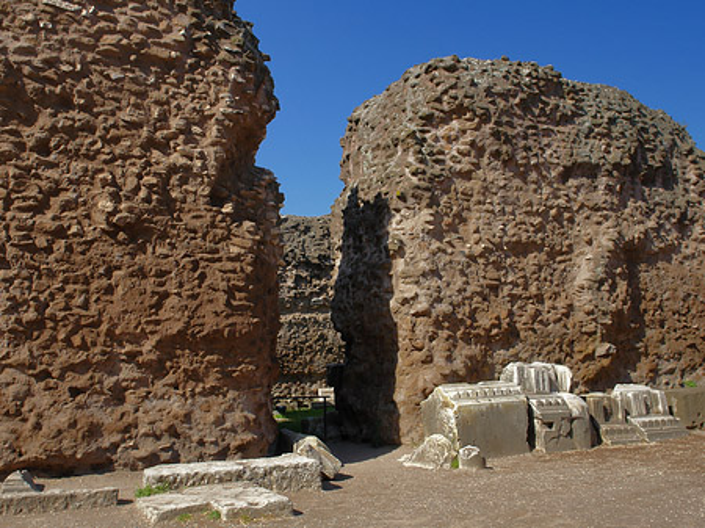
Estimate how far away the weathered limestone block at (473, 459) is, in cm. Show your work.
Edges: (457, 458), (486, 458)
True size ≈ 32.3 cm
Size in pixels = 486 - 457 = 29 px
Focal length ≈ 640 px
Depth = focal length · true size / size in pixels = 640 · 32.3 / 29 = 712.8 cm
